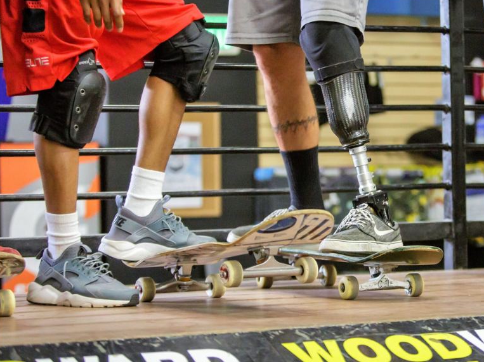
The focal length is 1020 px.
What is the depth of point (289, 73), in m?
2.950
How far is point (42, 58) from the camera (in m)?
2.463
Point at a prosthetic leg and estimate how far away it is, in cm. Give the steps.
Pixel: (351, 133)
Endpoints: (329, 21), (370, 250)
Size in pixels = √((370 - 329)² + (250 - 21)²) = 233 px
Real size ≈ 59.9 cm
Distance from the camera = focal length · real size / size in pixels = 1020 · 59.9 / 233 = 262.2 cm
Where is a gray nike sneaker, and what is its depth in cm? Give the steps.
Pixel: (78, 281)
Endpoints: (38, 274), (138, 292)
Size in pixels = √((138 - 38)² + (292 - 274)²) = 102 px
Real size ≈ 25.3 cm
Distance from the camera = focal length · real size / size in pixels = 1020 · 25.3 / 102 = 253.0 cm
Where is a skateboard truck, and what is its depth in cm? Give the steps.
Pixel: (181, 283)
Endpoints: (136, 285), (223, 281)
Size in pixels = √((223 - 136)² + (285 - 281)²) = 87 px
Real size ≈ 23.1 cm
Distance from the camera = focal length · real size / size in pixels = 1020 · 23.1 / 87 = 270.8 cm
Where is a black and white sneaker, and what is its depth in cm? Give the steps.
Pixel: (362, 233)
Endpoints: (321, 243), (399, 228)
Size in pixels = √((399 - 321)² + (243 - 228)²) = 79 px
Real size ≈ 20.5 cm
Distance from the camera = focal length · real size / size in pixels = 1020 · 20.5 / 79 = 264.7 cm
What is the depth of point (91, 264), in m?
2.549
